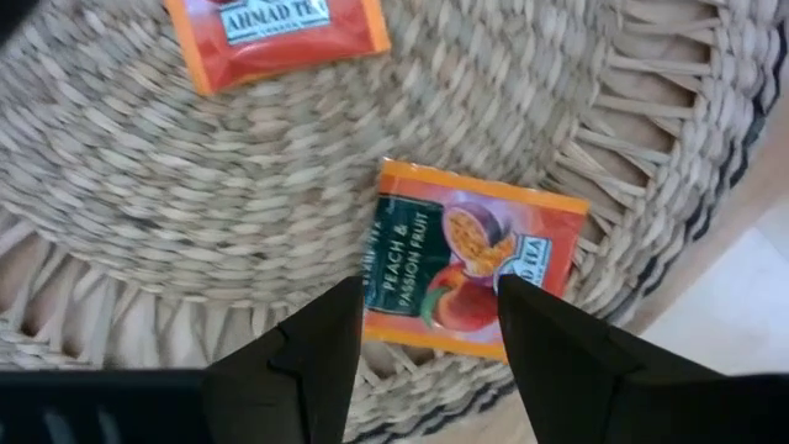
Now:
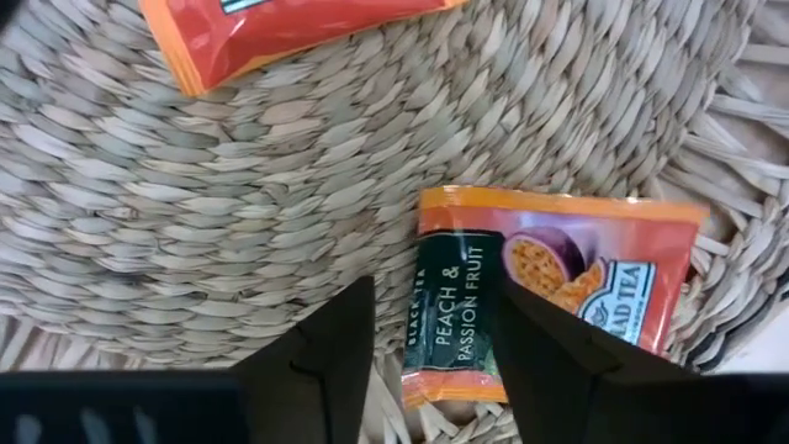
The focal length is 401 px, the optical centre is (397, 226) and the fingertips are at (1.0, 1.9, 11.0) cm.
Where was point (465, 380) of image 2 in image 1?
[404, 324]
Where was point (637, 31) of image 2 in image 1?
[516, 79]
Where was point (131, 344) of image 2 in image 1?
[133, 274]
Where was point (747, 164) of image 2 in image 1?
[606, 181]
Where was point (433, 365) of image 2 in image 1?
[379, 307]
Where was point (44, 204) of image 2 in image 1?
[93, 162]
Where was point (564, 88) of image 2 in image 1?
[462, 114]
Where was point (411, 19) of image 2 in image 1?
[354, 58]
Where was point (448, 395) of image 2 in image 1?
[389, 336]
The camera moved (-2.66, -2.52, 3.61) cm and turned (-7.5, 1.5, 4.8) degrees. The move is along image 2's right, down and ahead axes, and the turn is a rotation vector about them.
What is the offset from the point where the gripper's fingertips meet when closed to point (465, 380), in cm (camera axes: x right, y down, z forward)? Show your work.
Same point in image 1: (404, 324)
Lens distortion: small
Without the rotation = (404, 324) rotated by (7.5, -1.5, -4.8) degrees = (399, 269)
Parallax in y = 269 - 380 = -111 px
Pixels from centre = 269 - 226 = 43 px
Depth = (focal length * move down - pixels from centre * move ahead) / parallax = (401 * (-2.52) - 43 * 3.61) / (-111) = (-1010.52 - 155.23) / (-111) = -1165.75 / (-111) = 10.5 cm
Right of the camera = (x - centre x) * depth / focal length = (465 - 397) * 10.5 / 401 = 1.8 cm
Down from the camera = (y - centre y) * depth / focal length = (380 - 226) * 10.5 / 401 = 4.0 cm
Offset = (right, down, depth) - fingertips = (1.8, 4.0, 10.5) - (1.0, 1.9, 11.0) = (0.8, 2.1, -0.5) cm
If I closed now, would that point be between the fingertips? no
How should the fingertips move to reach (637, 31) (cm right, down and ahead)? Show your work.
Same point in image 1: (516, 79)
Lens distortion: small
Without the rotation = (516, 79) rotated by (7.5, -1.5, -4.8) degrees = (496, 8)
Parallax in x = 496 - 637 = -141 px
Pixels from centre = 496 - 397 = 99 px
Depth = (focal length * move right - pixels from centre * move ahead) / parallax = (401 * (-2.66) - 99 * 3.61) / (-141) = (-1066.66 - 357.39) / (-141) = -1424.05 / (-141) = 10.1 cm
Right of the camera ≈ 6.2 cm
Down from the camera ≈ -5.0 cm
Offset = (right, down, depth) - fingertips = (6.2, -5.0, 10.1) - (1.0, 1.9, 11.0) = (5.2, -6.9, -0.9) cm
If I closed now, would that point be between the fingertips? no
